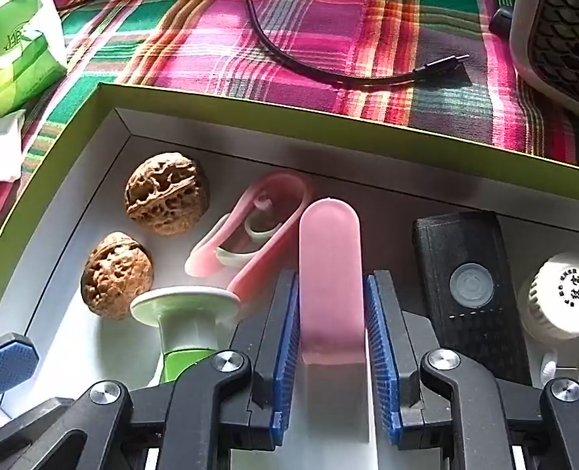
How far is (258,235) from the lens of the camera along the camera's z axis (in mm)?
129

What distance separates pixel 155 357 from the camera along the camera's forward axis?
5.16 inches

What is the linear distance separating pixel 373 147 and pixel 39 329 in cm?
14.7

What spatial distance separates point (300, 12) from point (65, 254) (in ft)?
0.575

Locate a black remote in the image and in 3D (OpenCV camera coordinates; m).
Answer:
(467, 287), at (0.049, 0.016, 0.104)

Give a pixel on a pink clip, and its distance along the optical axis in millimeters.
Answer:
(255, 240), 129 millimeters

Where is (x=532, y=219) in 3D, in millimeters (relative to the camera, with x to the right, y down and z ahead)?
(86, -3, 126)

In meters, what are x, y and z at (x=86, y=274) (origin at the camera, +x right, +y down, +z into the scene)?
(-0.068, 0.015, 0.124)

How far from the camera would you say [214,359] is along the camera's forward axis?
0.085m

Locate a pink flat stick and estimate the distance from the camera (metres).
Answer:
(331, 260), 0.112 metres

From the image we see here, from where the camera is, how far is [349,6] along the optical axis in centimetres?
20.2

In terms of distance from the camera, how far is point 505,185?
117 millimetres

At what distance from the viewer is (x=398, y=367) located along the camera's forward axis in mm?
79

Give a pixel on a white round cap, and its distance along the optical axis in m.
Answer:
(566, 292), 0.100 m

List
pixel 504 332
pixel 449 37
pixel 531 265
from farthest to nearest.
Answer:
pixel 449 37
pixel 531 265
pixel 504 332

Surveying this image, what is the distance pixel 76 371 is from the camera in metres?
0.132

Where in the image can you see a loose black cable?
[323, 76]

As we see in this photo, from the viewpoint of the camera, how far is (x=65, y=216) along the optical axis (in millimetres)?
153

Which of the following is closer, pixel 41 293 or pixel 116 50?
pixel 41 293

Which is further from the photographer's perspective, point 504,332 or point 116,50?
point 116,50

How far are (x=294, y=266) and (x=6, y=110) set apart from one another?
21.1cm
